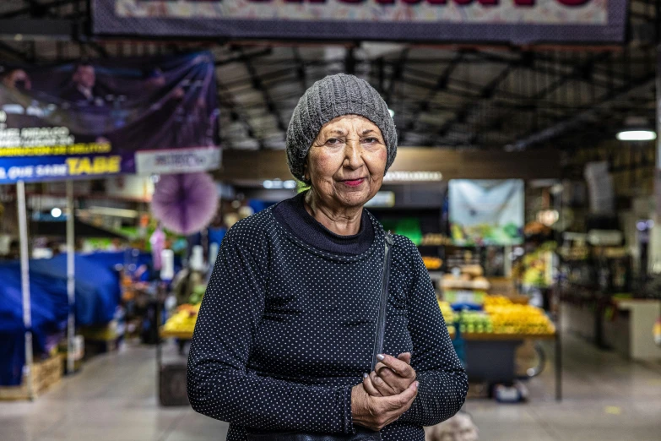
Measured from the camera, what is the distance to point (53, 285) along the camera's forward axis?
869 centimetres

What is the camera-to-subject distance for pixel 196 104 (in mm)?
5918

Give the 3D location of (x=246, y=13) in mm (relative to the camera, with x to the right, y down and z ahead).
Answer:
(-602, -1488, 5215)

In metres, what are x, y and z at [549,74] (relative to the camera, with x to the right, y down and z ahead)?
(4.82, -3.20, 15.89)

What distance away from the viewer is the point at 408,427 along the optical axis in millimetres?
1550

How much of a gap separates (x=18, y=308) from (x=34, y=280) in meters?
1.02

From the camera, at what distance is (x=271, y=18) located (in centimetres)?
522

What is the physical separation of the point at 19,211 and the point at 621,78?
1224 cm

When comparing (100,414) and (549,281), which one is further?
(549,281)

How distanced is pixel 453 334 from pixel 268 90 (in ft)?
46.4

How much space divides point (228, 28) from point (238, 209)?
660 inches

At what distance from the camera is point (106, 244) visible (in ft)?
53.4

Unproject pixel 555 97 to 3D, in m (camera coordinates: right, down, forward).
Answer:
(5.75, -3.15, 18.53)

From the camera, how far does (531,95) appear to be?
61.5ft

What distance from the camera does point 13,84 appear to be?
5.89 m

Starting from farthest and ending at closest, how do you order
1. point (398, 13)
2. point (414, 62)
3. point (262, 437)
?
point (414, 62), point (398, 13), point (262, 437)

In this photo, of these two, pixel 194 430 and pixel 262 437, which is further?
pixel 194 430

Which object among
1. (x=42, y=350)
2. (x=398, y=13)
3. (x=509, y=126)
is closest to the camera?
(x=398, y=13)

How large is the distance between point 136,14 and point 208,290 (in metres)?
4.28

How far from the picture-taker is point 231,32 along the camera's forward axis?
5.23m

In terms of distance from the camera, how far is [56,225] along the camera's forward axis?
1108 cm

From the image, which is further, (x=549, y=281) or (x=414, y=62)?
(x=549, y=281)

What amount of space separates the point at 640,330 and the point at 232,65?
1006 centimetres
